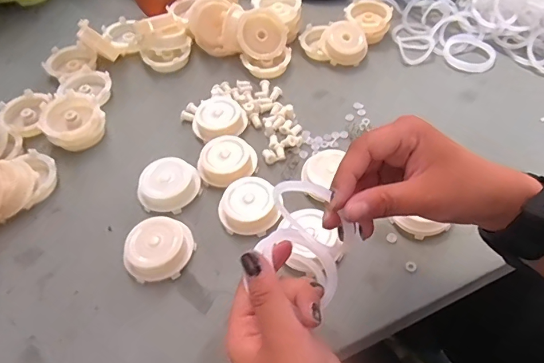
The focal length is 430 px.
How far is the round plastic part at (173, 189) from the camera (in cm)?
40.7
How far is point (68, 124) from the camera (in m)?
0.435
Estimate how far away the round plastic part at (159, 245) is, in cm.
36.6
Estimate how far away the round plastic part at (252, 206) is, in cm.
39.4
